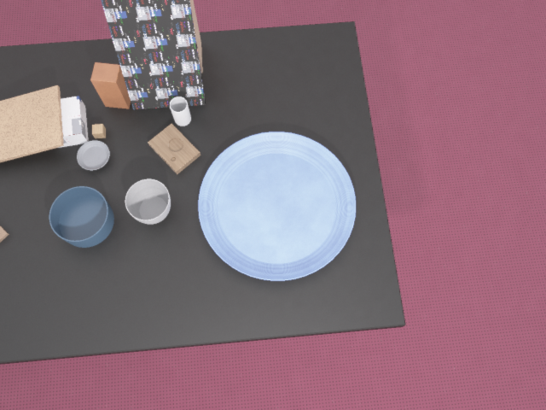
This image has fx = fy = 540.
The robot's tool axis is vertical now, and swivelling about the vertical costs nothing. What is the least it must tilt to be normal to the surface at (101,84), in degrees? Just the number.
88
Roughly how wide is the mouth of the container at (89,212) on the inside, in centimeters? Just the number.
9.2
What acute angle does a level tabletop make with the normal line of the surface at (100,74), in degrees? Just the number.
90
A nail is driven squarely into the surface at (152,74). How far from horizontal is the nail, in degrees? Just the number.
19
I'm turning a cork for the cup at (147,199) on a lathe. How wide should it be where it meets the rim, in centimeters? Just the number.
6.9
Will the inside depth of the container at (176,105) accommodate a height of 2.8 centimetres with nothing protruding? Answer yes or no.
yes
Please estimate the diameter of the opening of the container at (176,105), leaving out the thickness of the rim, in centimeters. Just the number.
2.9
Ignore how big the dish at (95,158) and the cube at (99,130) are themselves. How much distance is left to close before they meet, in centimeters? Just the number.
0.9
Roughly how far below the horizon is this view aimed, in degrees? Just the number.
71
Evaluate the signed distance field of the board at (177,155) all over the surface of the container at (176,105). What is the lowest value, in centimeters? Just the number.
0.8
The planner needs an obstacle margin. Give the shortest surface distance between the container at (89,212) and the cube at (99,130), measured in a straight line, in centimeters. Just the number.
10.9
